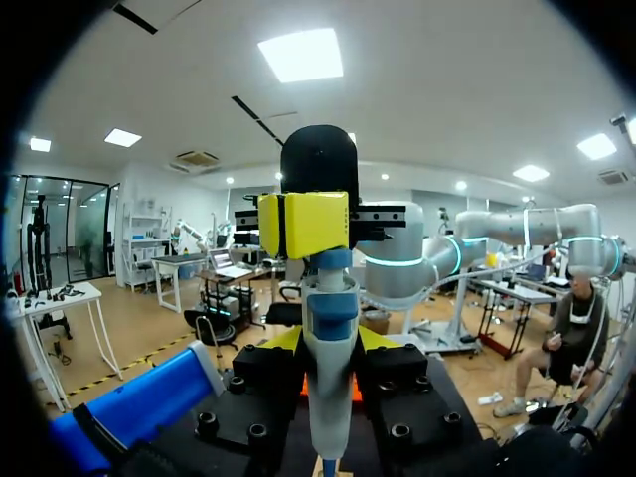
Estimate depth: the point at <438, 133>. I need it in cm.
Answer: 224.1 cm
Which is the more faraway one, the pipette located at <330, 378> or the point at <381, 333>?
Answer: the point at <381, 333>
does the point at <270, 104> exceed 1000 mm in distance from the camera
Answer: yes
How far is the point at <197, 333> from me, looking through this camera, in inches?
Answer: 43.8 in
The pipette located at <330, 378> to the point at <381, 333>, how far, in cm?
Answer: 235.6 cm
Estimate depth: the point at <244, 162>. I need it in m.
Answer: 3.856 m
